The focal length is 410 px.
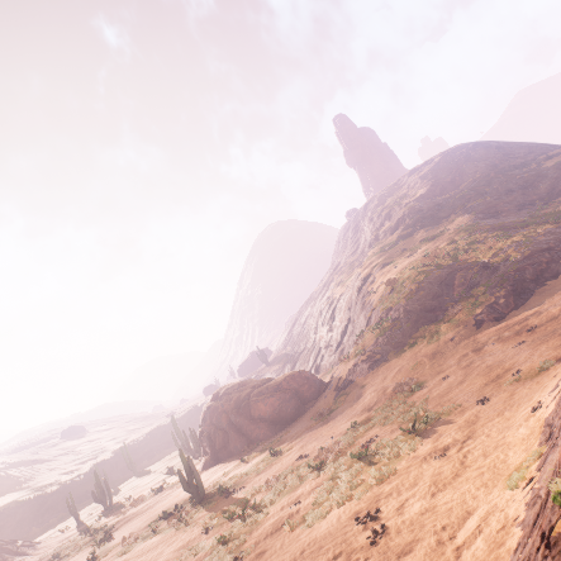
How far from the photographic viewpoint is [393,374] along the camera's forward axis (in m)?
26.6

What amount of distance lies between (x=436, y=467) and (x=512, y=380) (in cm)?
567

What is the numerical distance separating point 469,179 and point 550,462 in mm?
62057

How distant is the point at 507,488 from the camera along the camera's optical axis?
355 inches

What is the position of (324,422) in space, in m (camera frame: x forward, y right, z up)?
(26.26, 2.84, -8.80)

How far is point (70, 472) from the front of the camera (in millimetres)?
68002

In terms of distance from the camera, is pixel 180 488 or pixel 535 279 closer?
pixel 535 279

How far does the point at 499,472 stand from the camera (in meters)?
10.1

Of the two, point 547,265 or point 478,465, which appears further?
point 547,265

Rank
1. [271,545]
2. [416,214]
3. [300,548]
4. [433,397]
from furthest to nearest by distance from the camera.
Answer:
[416,214], [433,397], [271,545], [300,548]

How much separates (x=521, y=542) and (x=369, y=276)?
4305 centimetres

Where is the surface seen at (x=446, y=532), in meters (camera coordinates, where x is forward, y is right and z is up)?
(9.07, 3.57, -5.35)

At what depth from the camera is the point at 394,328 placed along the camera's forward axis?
32108mm

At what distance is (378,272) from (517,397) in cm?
3438

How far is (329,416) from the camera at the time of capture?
1066 inches

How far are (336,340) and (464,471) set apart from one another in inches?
1666

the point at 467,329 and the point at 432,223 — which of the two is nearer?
the point at 467,329

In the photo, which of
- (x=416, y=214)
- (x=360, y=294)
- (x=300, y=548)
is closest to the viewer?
(x=300, y=548)

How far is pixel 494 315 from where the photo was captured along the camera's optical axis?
26873 millimetres

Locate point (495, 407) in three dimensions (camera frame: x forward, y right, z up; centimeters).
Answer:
(1405, 738, -427)

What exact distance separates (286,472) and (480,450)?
10.5 meters

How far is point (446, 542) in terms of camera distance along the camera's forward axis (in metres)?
8.77

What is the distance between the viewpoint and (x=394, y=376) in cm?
2598
